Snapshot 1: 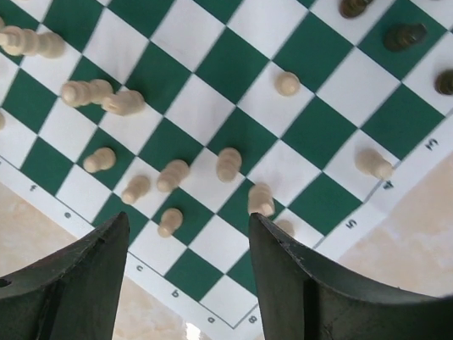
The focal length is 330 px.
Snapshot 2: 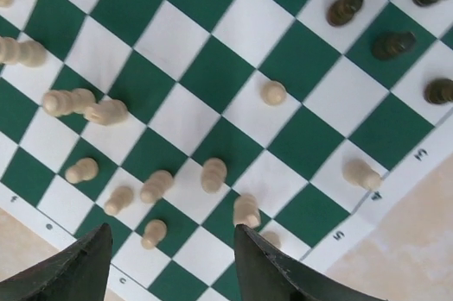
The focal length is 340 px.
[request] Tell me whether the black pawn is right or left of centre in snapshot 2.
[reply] right
